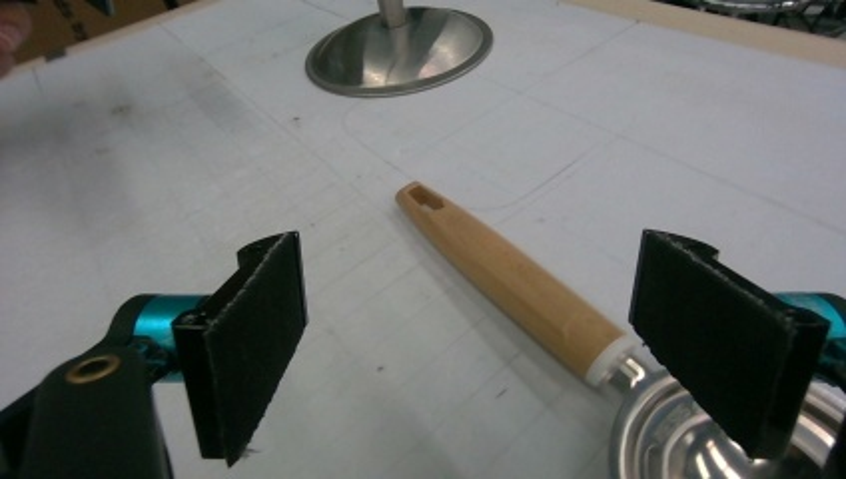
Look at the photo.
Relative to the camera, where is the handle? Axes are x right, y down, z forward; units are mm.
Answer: (32, 15, 159)
